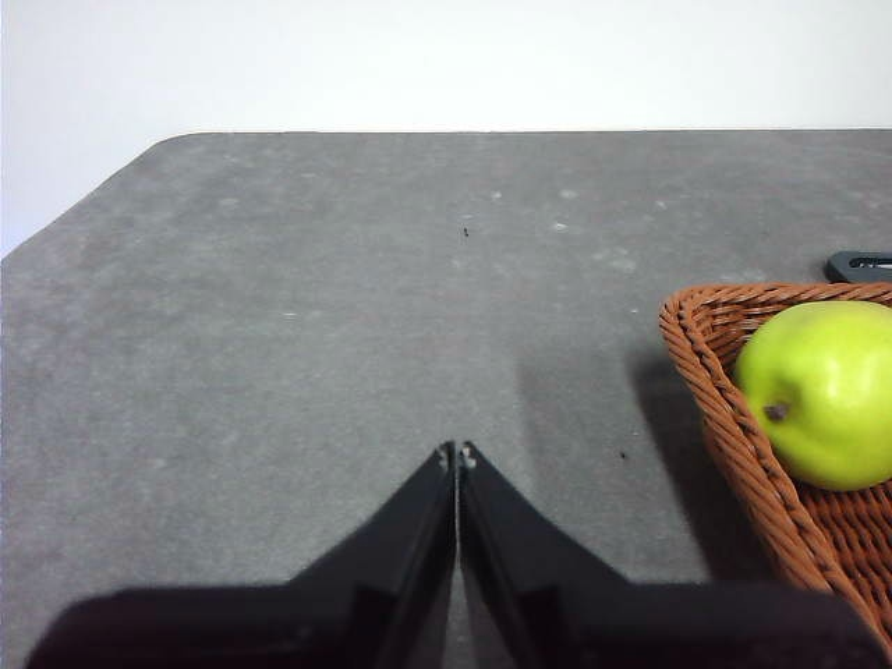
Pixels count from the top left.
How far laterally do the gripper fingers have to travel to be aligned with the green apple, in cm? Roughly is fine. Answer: About 13 centimetres to the right.
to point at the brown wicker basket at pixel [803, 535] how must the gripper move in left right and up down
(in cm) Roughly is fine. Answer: Just 10 centimetres to the right and 5 centimetres down.
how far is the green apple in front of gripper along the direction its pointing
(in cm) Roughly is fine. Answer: About 10 centimetres along the axis.
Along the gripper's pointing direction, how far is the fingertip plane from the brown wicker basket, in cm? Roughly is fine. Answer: Roughly 5 centimetres ahead of the tips.
